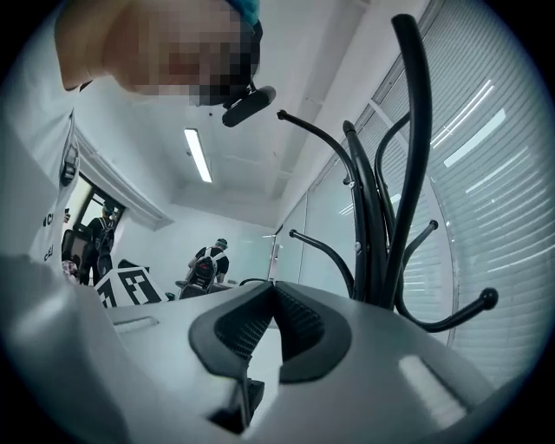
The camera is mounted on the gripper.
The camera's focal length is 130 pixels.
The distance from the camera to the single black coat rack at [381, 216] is 0.17 metres.
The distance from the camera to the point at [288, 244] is 2.39 metres.
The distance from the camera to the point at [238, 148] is 2.99 metres.
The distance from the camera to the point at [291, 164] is 3.32 metres.
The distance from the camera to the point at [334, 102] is 1.45 metres.
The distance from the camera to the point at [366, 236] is 0.18 metres.
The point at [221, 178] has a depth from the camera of 4.07 metres.
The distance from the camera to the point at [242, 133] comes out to 2.60 metres.
